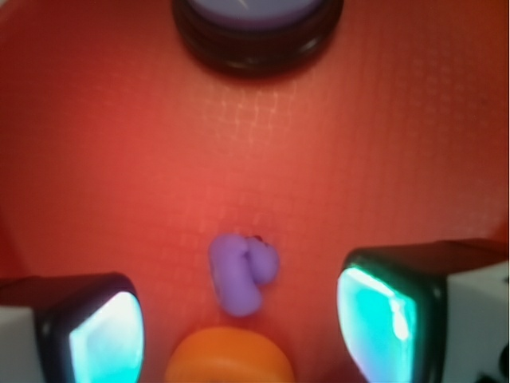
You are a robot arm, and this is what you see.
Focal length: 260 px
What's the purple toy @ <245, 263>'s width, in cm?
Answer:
That'd be about 2.6 cm.
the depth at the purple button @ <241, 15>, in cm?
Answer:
Approximately 10.1 cm.
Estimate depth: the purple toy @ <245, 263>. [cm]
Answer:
10.1 cm, roughly.
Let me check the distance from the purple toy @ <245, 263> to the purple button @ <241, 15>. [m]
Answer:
Just about 0.098 m.
